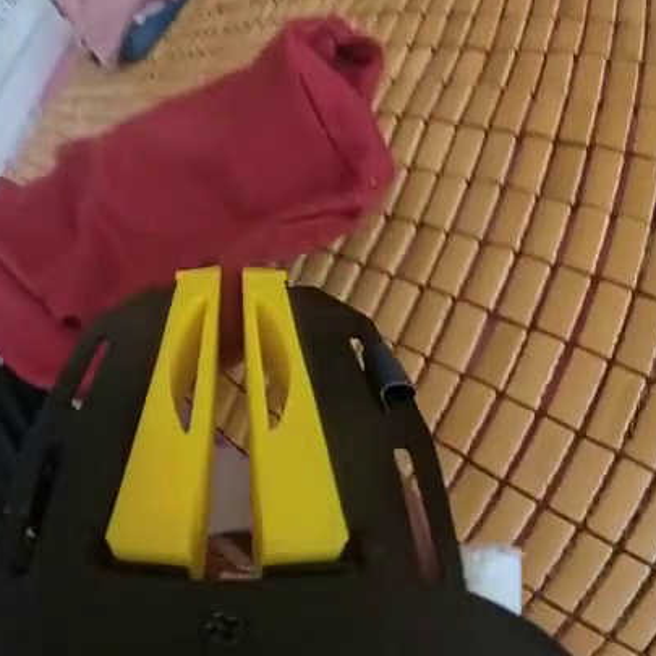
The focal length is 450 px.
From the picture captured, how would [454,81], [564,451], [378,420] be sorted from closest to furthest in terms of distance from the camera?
[378,420] → [564,451] → [454,81]

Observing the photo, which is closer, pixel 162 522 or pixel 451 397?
pixel 162 522

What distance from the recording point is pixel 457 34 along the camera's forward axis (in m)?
0.31

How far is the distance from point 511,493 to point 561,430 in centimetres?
4.1

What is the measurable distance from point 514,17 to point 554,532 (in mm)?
343

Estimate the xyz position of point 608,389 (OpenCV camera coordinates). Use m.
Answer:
(0.146, 0.034, 0.219)

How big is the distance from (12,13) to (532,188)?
118.9cm

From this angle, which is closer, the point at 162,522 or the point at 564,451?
the point at 162,522

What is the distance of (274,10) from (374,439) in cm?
52.9

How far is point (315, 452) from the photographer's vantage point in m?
0.07

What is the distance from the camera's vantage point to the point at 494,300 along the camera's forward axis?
10.26 inches

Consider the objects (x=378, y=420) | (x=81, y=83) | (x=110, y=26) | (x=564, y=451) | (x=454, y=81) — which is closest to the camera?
(x=378, y=420)

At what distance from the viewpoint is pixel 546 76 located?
0.27 meters

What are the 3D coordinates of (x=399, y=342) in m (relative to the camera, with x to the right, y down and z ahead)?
(0.044, 0.009, 0.284)

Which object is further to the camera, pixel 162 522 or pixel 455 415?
pixel 455 415

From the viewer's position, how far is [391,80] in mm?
333

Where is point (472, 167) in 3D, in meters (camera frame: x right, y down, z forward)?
(0.098, -0.102, 0.286)

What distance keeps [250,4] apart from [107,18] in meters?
0.26

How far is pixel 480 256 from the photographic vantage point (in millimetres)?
271

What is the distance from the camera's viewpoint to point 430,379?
26.8 centimetres

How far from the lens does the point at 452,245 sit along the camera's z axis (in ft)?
0.92

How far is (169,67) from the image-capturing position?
0.53 metres

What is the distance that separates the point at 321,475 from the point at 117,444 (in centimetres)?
3.4
